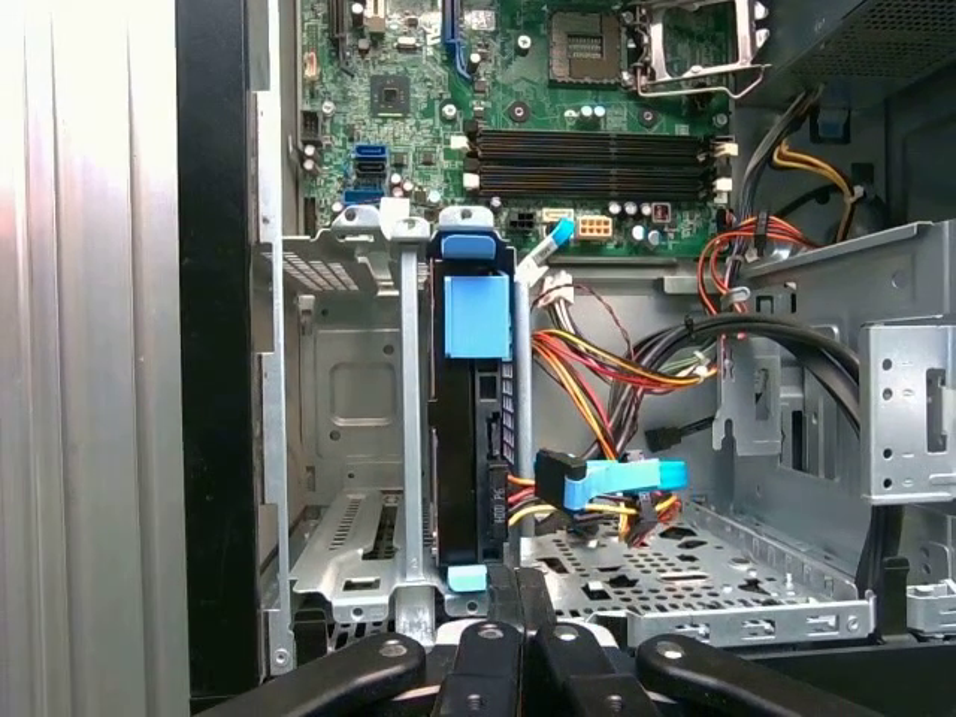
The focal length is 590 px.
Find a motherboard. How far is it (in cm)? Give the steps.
Pixel: (502, 105)
Opposite edges: (300, 129), (728, 129)
Span in pixels = 728 - 300 = 428 px
Real span: about 24.0 cm
Depth = focal length * real span / span in pixels = 590 * 24.0 / 428 = 33.1 cm
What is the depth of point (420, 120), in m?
0.323
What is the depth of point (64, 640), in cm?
32.4
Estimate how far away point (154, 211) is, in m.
0.328
